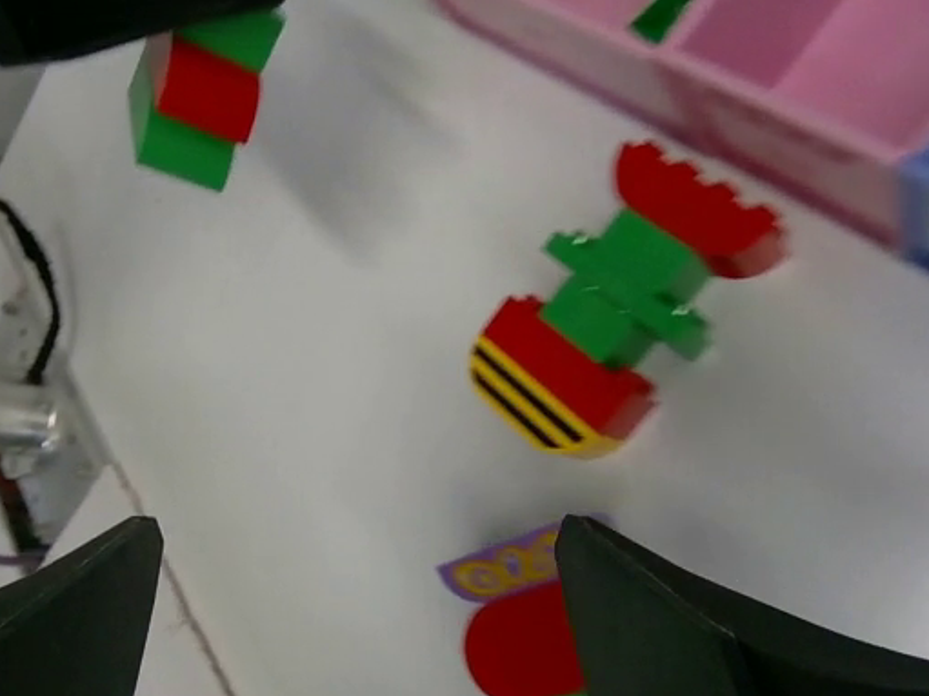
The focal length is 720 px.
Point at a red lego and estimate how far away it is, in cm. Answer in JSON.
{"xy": [740, 238], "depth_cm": 22.8}
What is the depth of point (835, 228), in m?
0.239
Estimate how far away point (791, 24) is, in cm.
23.2
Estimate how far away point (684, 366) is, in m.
0.263
